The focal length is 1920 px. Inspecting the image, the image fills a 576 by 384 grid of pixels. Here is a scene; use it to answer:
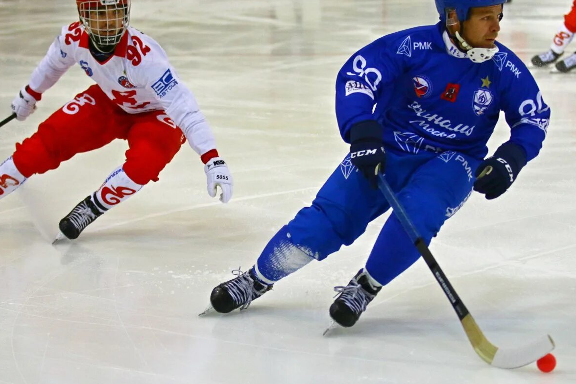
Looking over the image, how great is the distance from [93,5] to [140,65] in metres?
0.32

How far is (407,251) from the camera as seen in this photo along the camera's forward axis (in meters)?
5.20

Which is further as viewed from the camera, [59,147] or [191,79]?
[191,79]

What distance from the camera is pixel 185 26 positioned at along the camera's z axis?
18.0 m

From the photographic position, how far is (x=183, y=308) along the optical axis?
577 centimetres

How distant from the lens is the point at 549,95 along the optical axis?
11801 mm

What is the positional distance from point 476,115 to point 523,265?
3.73 feet

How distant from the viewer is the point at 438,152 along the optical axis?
550 centimetres

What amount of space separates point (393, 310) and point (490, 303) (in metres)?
0.31

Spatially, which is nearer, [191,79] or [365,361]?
[365,361]

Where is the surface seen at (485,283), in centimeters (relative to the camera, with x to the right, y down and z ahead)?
(63, 29, 612)

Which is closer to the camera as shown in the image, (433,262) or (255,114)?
(433,262)

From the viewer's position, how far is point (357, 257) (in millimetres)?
6650

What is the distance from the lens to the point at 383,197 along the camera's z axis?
539 centimetres

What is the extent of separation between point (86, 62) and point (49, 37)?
9.84 metres

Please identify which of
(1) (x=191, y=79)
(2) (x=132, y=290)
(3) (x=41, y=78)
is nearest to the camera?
(2) (x=132, y=290)

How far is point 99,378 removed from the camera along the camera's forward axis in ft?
15.9

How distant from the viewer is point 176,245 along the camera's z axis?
7.00 m

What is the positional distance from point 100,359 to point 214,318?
0.58m

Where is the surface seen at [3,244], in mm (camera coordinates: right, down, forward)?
(-1044, 193, 7035)

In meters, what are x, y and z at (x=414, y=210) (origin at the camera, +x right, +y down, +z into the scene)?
(0.34, 0.05, 5.12)

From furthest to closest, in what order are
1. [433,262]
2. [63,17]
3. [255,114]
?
[63,17], [255,114], [433,262]

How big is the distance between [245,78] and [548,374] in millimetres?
8318
